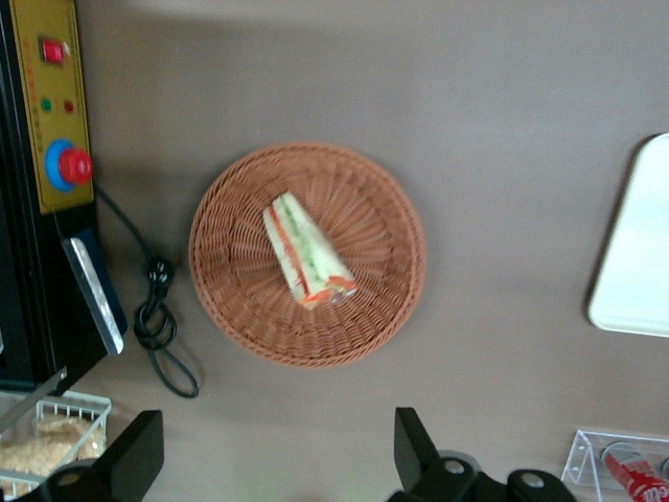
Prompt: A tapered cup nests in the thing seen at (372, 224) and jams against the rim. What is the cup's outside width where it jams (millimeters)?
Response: approximately 271 millimeters

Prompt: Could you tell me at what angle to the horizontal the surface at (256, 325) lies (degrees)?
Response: approximately 46°

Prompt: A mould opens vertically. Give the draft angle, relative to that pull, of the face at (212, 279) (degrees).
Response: approximately 46°

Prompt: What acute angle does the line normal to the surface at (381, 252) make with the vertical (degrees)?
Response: approximately 3°

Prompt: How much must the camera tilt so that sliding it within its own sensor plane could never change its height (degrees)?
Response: approximately 16°

